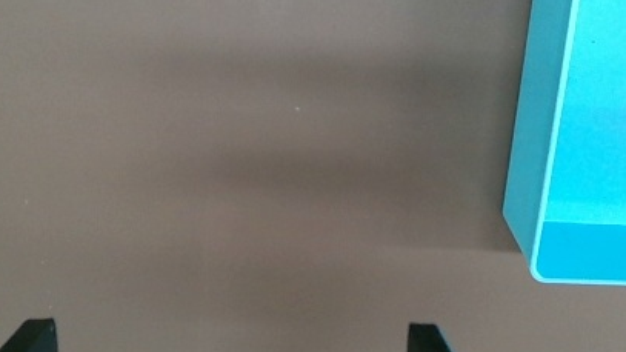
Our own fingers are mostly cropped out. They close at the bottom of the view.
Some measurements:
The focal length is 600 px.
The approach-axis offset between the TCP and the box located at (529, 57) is 0.361 metres.
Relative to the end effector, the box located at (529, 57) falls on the right.
